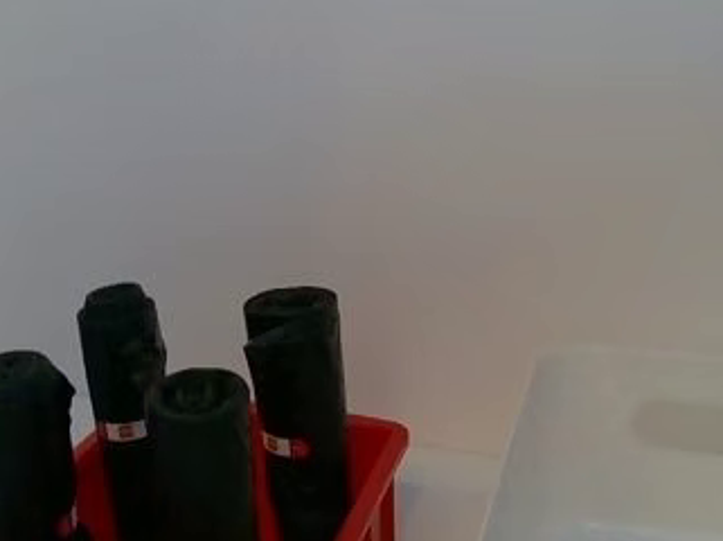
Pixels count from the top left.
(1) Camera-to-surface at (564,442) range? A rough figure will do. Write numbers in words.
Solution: Fifty-one centimetres.
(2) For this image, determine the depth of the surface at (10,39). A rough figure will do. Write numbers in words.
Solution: Sixty-one centimetres.
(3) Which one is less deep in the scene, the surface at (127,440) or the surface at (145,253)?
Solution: The surface at (127,440).
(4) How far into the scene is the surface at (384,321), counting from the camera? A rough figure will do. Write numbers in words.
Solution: Sixty centimetres.
